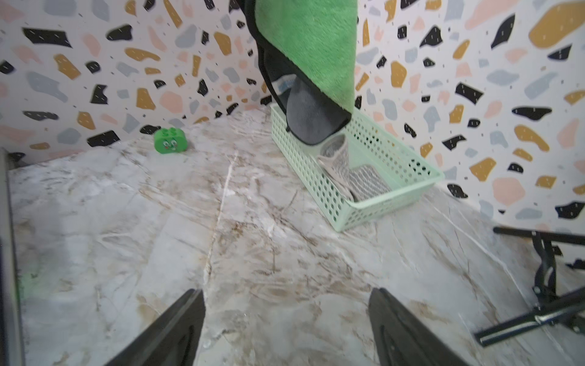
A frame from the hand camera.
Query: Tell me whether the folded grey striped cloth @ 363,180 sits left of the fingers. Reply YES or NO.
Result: NO
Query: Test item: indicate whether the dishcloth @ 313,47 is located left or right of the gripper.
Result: Right
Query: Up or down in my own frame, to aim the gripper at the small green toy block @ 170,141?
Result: Down
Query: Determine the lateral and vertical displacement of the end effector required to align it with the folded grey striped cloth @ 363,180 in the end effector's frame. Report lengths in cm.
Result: 16.6cm to the right, 11.4cm down
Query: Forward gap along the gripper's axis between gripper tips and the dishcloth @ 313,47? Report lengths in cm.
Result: 18.7cm
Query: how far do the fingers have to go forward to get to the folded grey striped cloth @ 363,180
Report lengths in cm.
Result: 34.8cm
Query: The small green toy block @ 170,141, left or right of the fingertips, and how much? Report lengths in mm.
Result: 252mm to the left
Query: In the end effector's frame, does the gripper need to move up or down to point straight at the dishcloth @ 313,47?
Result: Up
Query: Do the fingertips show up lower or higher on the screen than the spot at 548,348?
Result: Higher
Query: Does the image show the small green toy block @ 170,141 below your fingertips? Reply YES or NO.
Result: NO
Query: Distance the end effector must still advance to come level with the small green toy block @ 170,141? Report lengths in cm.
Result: 36.0cm
